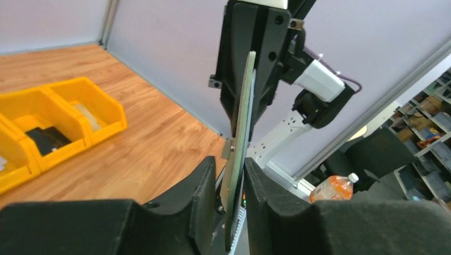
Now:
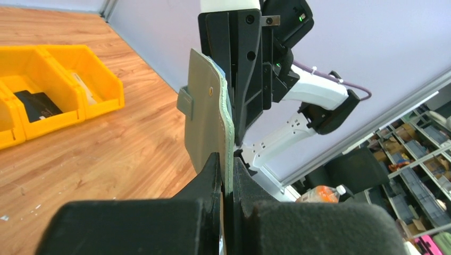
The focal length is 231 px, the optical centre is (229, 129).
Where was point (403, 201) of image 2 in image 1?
[439, 178]
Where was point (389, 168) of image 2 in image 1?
[417, 145]
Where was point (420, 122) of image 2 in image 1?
[446, 92]
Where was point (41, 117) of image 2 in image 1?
[53, 149]
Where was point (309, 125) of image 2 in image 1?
[304, 121]
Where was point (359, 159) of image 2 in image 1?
[382, 140]
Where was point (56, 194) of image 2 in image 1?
hidden
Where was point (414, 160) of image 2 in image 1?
[444, 133]
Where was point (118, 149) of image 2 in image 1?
[126, 168]
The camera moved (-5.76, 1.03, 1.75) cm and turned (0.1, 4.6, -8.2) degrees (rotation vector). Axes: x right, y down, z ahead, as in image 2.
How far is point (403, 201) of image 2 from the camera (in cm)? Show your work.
Same point in image 1: (439, 178)
Lens distortion: small
With the camera's turn undone = (439, 178) rotated by (-0.1, -4.6, 8.2) degrees = (399, 202)
Parallax in x = 399 − 403 = -4 px, too small to triangulate
Depth by eye ≈ 400.0 cm
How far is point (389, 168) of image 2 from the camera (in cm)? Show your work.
Same point in image 1: (417, 145)
Lens distortion: small
With the camera's turn undone = (417, 145) rotated by (-0.1, -4.6, 8.2) degrees = (384, 168)
Parallax in x = 384 − 389 = -5 px, too small to triangulate
Depth by eye ≈ 461.2 cm
